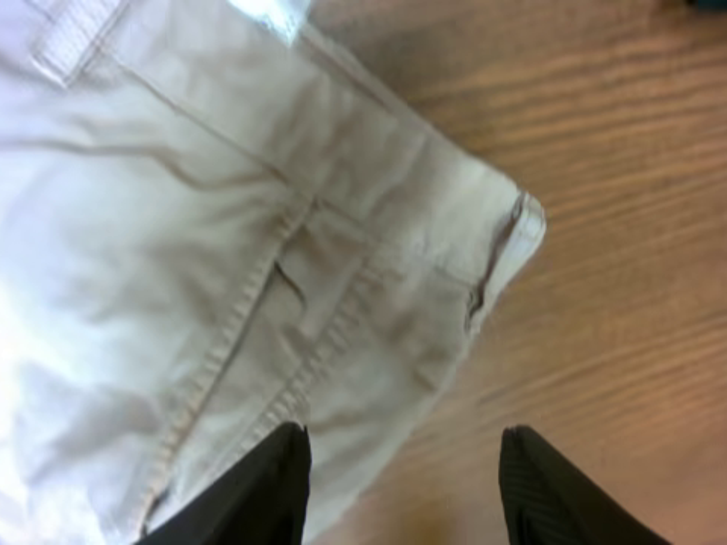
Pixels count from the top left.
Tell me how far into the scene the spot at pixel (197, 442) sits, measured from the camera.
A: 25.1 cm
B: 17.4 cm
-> A: 25.1 cm
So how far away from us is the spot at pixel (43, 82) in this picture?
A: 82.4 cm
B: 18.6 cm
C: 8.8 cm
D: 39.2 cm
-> B: 18.6 cm
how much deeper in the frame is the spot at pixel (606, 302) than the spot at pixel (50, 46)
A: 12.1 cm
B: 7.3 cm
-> B: 7.3 cm
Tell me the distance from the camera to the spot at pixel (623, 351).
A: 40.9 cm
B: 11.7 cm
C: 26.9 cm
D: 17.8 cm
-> C: 26.9 cm
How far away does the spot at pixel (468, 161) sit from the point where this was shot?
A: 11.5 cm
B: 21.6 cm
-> B: 21.6 cm
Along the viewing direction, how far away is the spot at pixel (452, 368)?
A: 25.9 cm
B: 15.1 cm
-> A: 25.9 cm
